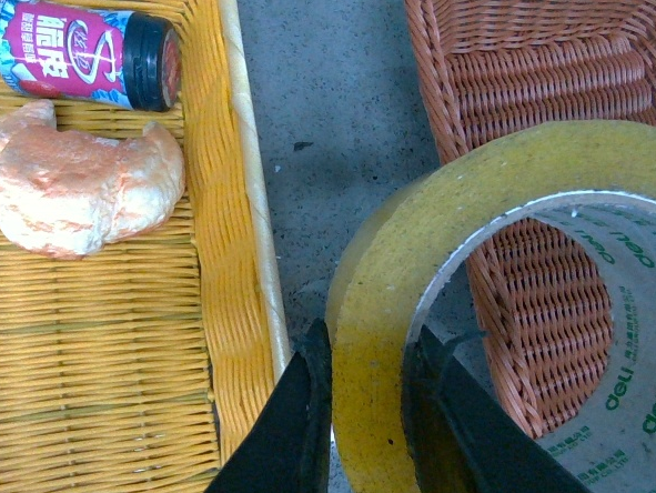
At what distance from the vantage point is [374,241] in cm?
8.8

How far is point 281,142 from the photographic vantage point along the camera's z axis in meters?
0.28

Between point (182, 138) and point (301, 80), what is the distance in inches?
3.53

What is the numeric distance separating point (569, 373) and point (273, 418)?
0.27 meters

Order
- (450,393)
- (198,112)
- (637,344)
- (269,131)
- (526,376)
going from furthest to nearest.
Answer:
(269,131)
(198,112)
(526,376)
(637,344)
(450,393)

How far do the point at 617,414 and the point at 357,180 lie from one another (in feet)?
0.65

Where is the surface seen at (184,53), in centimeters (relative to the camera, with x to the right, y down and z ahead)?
(-8.3, -11.1, 25.6)

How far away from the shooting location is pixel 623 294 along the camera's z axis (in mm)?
135

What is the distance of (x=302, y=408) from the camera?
0.07 metres

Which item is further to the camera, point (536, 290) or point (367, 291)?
point (536, 290)

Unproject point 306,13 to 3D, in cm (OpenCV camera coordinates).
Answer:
(-1.5, -16.1, 30.8)

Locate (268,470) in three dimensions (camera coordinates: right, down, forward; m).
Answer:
(-0.008, 0.030, 0.059)

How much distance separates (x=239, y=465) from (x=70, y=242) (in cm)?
18.1

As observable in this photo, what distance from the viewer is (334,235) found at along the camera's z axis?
28.0 centimetres

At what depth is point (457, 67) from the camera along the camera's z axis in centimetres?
30.8

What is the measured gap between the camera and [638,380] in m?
0.13

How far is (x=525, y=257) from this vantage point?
0.29 meters

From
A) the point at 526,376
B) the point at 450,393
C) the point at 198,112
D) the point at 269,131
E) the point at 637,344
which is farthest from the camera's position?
the point at 269,131

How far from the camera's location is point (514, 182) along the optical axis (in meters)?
0.09

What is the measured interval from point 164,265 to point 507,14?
0.28 m

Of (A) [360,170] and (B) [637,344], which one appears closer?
(B) [637,344]

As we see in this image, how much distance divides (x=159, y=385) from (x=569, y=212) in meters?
0.21

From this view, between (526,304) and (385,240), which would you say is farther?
(526,304)
